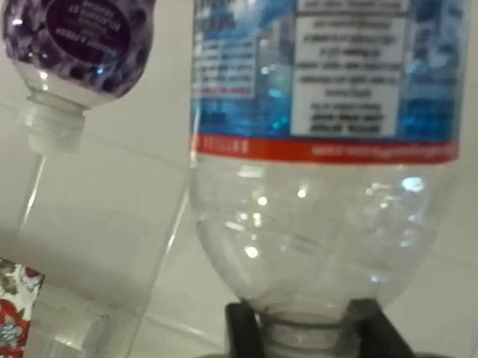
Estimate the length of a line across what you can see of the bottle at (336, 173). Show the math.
Actual span ≈ 5.5 cm
Endpoints: (191, 168), (451, 178)
Span in pixels = sqrt((451 - 191)^2 + (178 - 168)^2) = 260 px
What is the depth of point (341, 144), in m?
0.115
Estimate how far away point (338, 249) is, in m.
0.129
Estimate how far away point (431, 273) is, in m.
0.401
